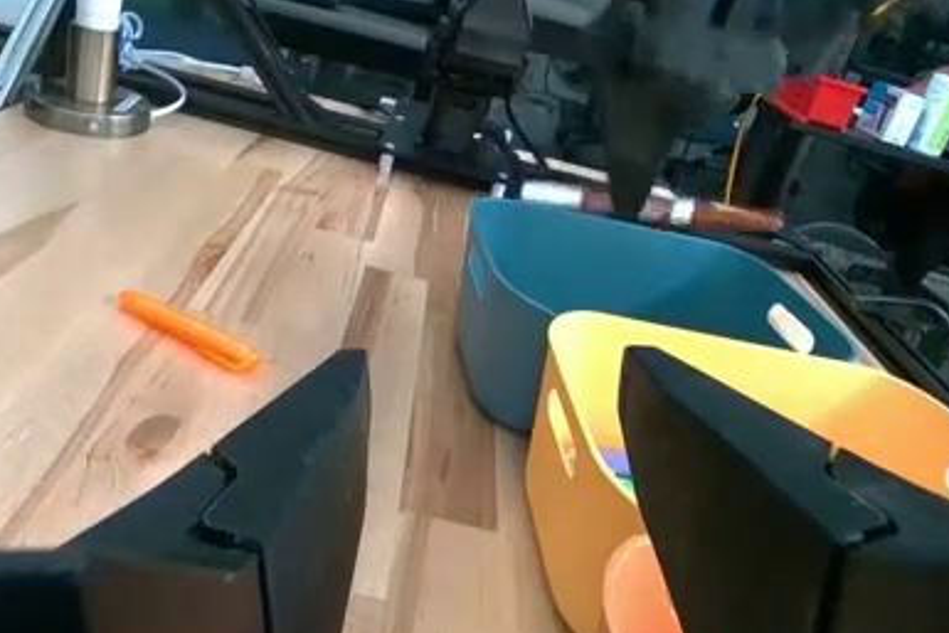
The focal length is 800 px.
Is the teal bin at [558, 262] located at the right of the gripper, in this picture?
Yes
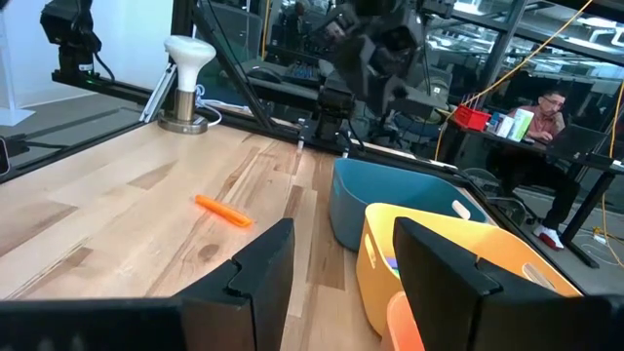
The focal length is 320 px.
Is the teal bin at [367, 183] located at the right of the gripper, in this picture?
Yes
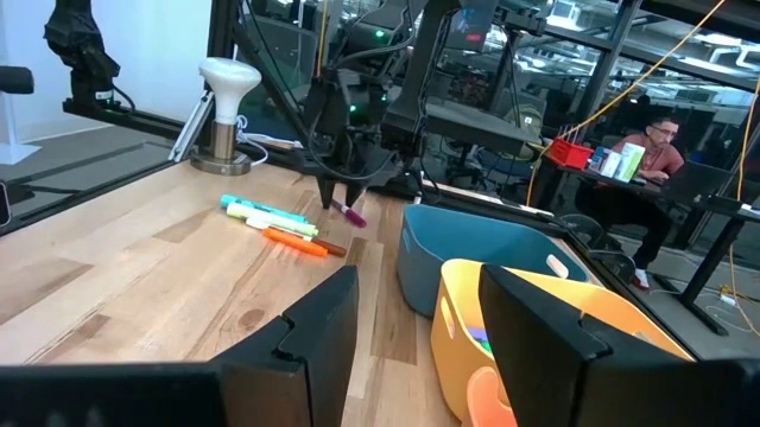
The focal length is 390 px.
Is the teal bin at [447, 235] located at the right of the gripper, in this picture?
Yes
